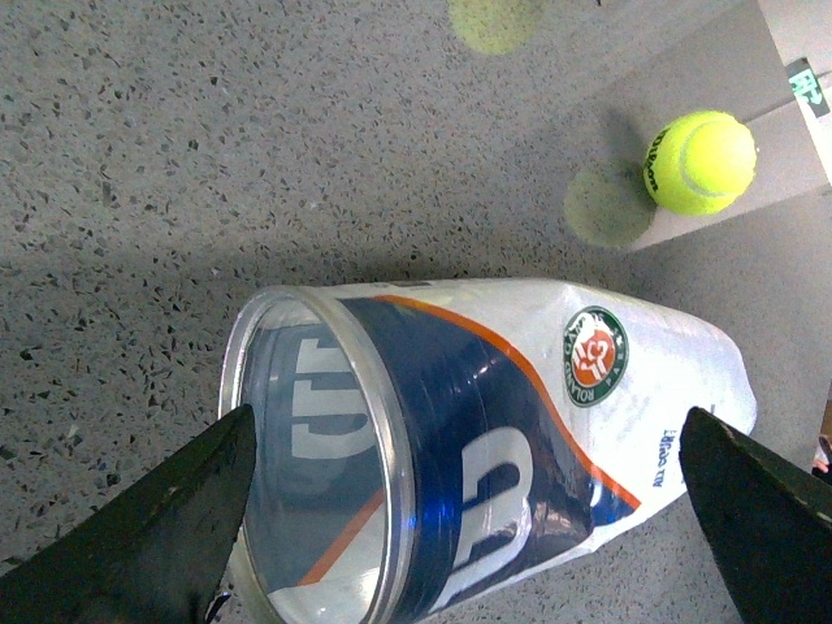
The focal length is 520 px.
**Question:** Would the horizontal pixel coordinate of the centre be smaller than that of the ball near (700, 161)?
**Answer:** Yes

**Question:** After a vertical flip (top swapped with bottom), which half of the image would the ball be in, left or right?
**Answer:** Right

